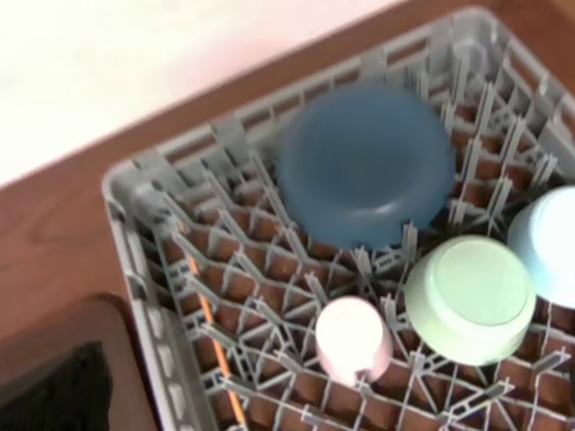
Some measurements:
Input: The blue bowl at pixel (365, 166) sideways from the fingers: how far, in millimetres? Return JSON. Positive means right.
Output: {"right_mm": 29}
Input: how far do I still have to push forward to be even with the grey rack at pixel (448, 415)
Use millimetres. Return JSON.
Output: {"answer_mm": 254}
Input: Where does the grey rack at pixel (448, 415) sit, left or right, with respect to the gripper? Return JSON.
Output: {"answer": "right"}
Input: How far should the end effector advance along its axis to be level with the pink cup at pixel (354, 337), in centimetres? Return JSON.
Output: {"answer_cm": 25}
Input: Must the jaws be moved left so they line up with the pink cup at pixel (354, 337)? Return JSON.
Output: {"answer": false}
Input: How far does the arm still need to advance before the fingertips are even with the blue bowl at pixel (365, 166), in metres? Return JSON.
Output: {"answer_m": 0.39}
